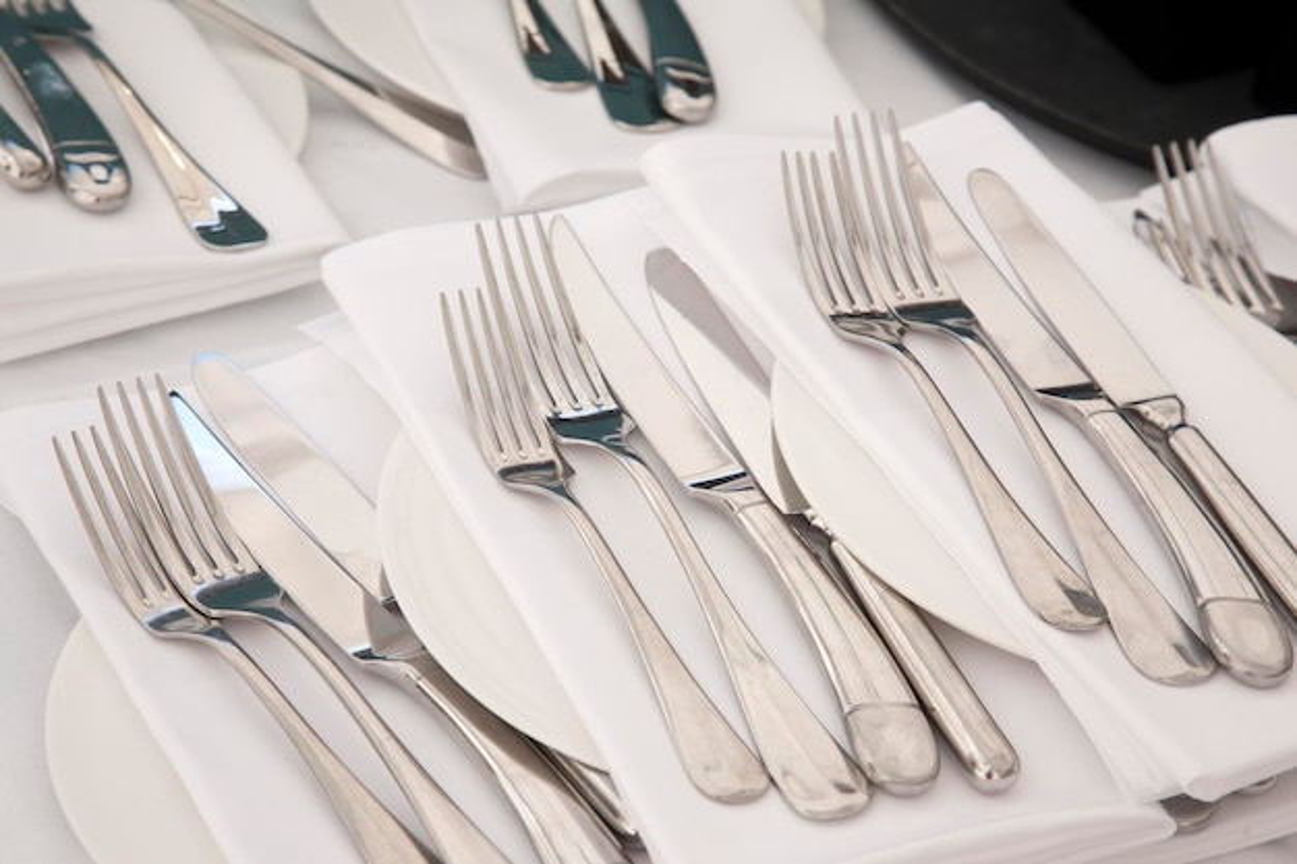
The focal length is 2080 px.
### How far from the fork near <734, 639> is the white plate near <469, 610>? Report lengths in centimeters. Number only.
7.4

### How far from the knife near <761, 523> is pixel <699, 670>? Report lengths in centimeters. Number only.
5.0

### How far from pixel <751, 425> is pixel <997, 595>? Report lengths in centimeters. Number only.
9.9

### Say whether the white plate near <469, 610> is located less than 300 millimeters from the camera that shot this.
No.

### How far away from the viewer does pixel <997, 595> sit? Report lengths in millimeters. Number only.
546

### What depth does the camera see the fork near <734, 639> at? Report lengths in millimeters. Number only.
548

